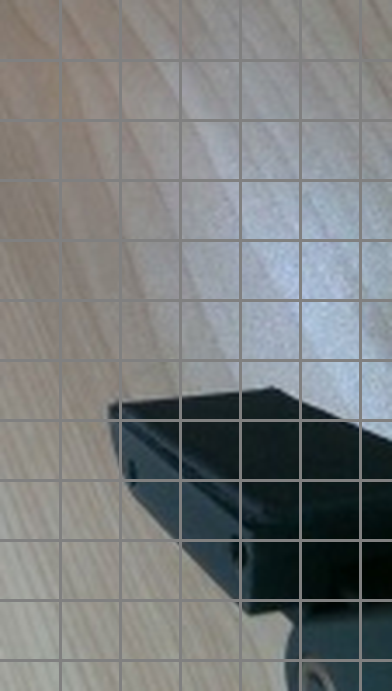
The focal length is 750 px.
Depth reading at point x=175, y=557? Close to 17.1 cm.
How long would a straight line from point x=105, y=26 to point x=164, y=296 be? Best guess: 6.4 cm.
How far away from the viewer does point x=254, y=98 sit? Its depth is about 15.1 cm.
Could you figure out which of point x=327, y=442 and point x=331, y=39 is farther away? Point x=331, y=39 is more distant.
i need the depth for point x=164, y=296 About 16.5 cm from the camera.
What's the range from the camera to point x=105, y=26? Looks like 16.3 cm.
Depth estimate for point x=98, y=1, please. Depth: 16.3 cm.
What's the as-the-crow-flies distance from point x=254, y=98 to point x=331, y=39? Looks like 1.9 cm.
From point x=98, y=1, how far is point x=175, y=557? Somewhere around 12.5 cm.
